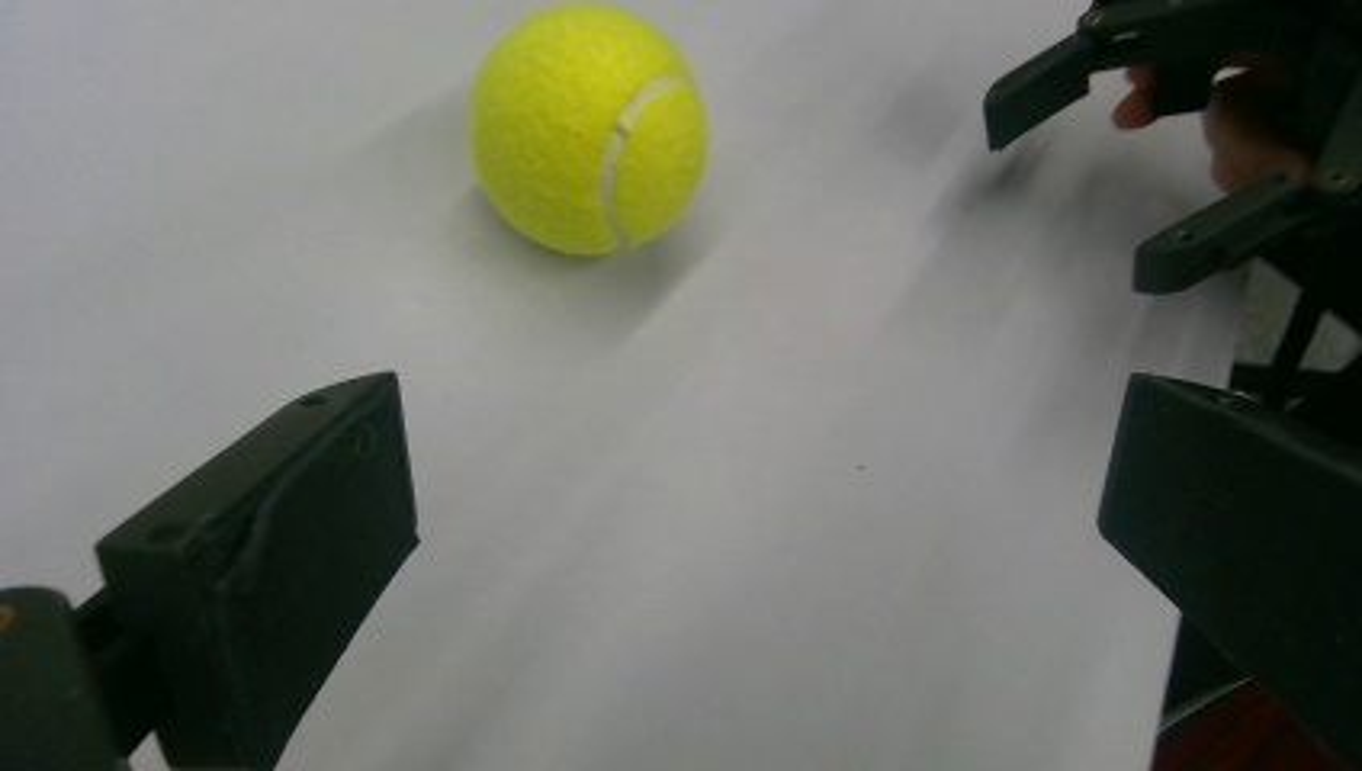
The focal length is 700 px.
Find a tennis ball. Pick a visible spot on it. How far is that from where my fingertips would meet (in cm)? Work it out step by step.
Where the fingertips would meet: at (743, 398), depth ≈ 11.2 cm
Tennis ball: at (589, 136), depth ≈ 16.8 cm
Ahead = object depth - fingertip depth = 16.8 - 11.2 = 5.6 cm
Right of the fingertips ≈ -3.2 cm
Down from the fingertips ≈ -6.2 cm
Total distance = sqrt(ahead^2 + right^2 + down^2) = sqrt(5.6^2 + (-3.2)^2 + (-6.2)^2) = 8.9 cm
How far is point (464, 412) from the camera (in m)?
0.190
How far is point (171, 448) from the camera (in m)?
0.167
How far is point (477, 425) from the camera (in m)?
0.189
